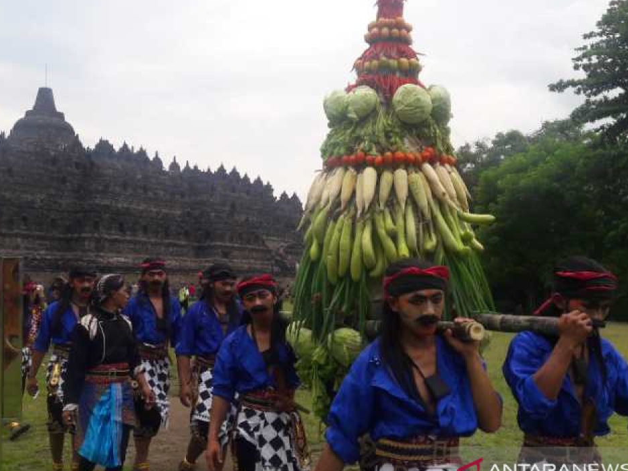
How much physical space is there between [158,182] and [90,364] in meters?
40.2

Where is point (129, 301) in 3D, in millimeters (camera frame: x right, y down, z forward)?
(-1662, 593, 6477)

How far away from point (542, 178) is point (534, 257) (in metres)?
3.71

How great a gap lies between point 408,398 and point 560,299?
76 centimetres

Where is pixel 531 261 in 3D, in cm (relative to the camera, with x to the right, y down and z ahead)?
(1001, 121, 3280)

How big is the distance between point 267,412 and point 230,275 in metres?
1.84

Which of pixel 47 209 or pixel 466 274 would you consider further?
pixel 47 209

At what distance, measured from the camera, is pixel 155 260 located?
21.1ft

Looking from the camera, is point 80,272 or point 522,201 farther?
point 522,201

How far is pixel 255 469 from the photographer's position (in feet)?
13.6

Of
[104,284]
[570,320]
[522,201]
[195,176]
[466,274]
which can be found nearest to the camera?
[570,320]

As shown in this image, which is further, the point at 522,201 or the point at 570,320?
the point at 522,201

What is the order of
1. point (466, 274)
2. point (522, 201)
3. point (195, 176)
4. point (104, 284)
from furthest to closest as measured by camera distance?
point (195, 176), point (522, 201), point (104, 284), point (466, 274)

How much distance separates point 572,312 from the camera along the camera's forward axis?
8.54ft

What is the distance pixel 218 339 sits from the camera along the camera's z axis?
594 cm

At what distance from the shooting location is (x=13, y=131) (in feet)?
145

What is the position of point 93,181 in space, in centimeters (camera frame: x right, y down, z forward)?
(-1230, -302, 4024)

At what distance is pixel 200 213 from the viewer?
4548 centimetres

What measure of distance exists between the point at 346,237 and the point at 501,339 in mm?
15449

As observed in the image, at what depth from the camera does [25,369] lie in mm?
9531

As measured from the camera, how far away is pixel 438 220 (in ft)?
12.9

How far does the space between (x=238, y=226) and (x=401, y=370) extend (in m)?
44.5

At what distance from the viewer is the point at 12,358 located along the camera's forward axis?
16.3 ft
